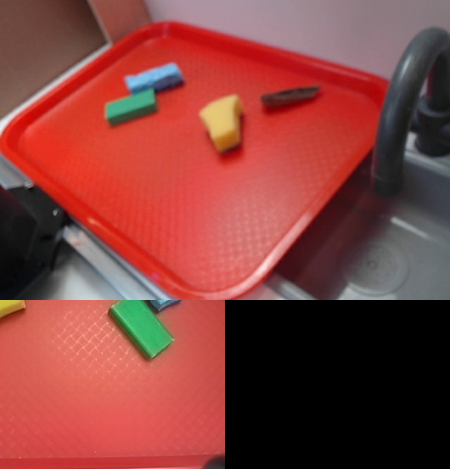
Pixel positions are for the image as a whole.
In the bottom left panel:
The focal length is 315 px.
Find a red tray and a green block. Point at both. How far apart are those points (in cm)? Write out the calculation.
Red tray: pixel (69, 420), depth ≈ 29.4 cm
Green block: pixel (141, 324), depth ≈ 29.5 cm
Gap in the image plane ≈ 11.3 cm
Depth gap = 29.5 - 29.4 = 0.1 cm
Distance = sqrt(gap in the image plane^2 + depth gap^2) = sqrt(11.3^2 + 0.1^2) = 11.3 cm
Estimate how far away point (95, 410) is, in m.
0.30
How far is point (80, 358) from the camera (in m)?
0.30
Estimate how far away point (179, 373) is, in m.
0.30
